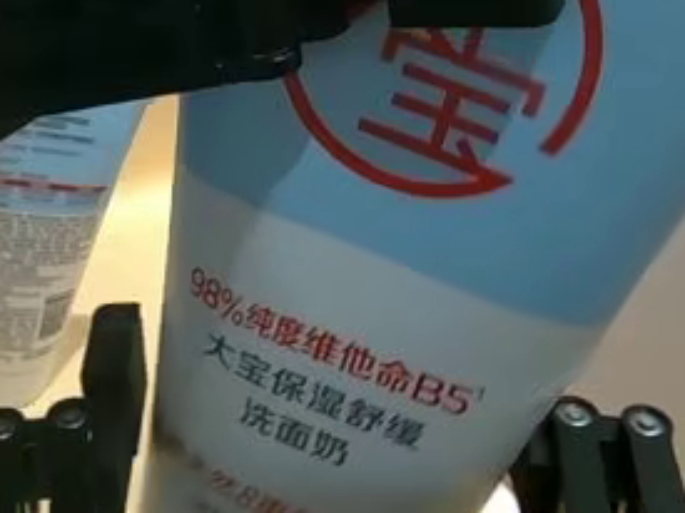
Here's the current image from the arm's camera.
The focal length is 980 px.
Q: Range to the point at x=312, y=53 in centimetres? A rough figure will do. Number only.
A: 10
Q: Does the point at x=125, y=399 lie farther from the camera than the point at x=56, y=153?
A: No.
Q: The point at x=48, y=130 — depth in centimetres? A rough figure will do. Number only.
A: 36
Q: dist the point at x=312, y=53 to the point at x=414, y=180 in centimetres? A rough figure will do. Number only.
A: 2
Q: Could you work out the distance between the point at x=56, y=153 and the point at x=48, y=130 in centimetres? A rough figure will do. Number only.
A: 1
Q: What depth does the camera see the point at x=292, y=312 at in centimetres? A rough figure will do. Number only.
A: 12
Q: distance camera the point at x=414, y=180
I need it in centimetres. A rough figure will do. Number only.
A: 11
